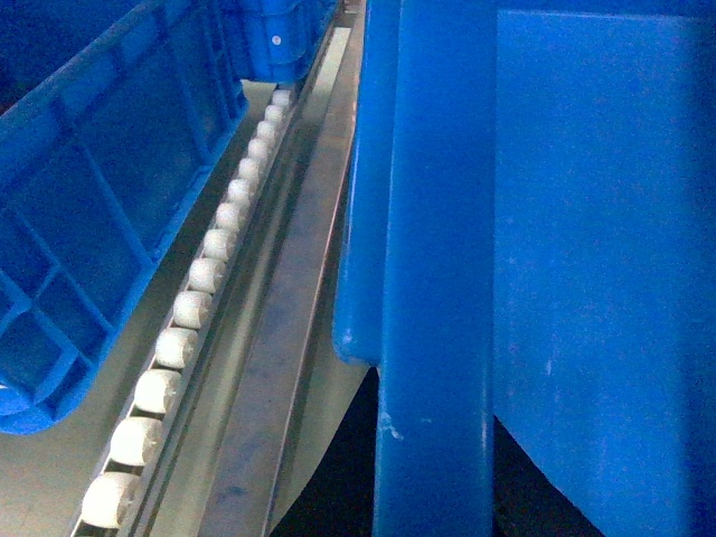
camera range to the ribbed blue box seen at x=101, y=203 (cm) = 30.0
point x=73, y=338 camera distance (cm) = 28.6
distant one of point x=611, y=454, point x=43, y=175 = point x=43, y=175
deeper of point x=113, y=224 and point x=267, y=143 = point x=267, y=143
distance camera to point x=167, y=69 (cm) = 35.9
point x=283, y=54 depth value (cm) = 50.6
range point x=167, y=69 to the ribbed blue box seen at x=101, y=203 (cm) = 13.2
point x=611, y=454 / point x=73, y=338 distance (cm) = 31.3
